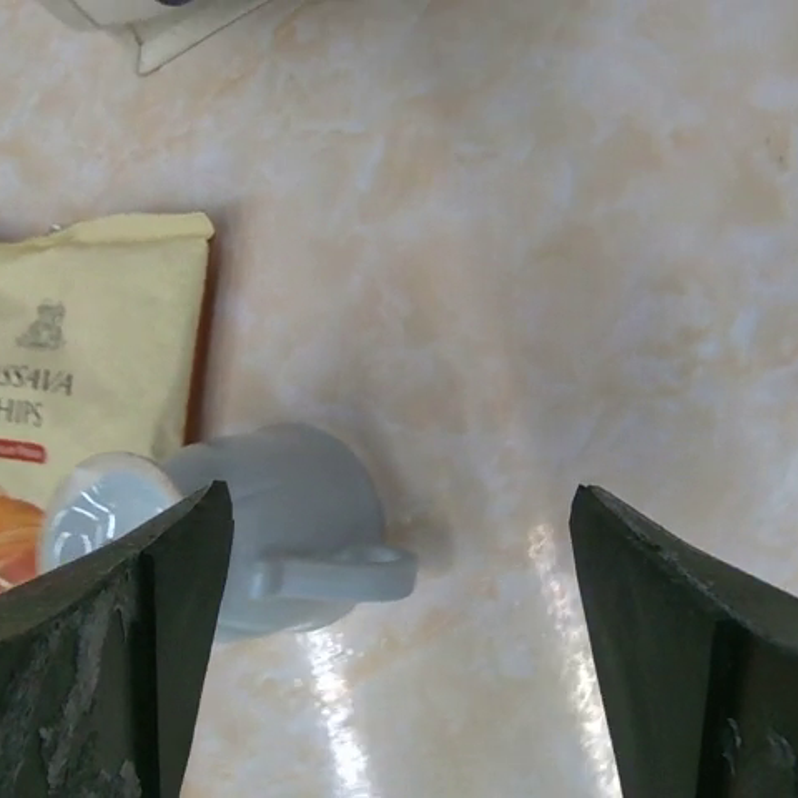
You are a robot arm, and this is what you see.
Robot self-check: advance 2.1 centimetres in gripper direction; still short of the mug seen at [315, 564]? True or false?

true

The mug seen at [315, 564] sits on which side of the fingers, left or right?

Easy: left.

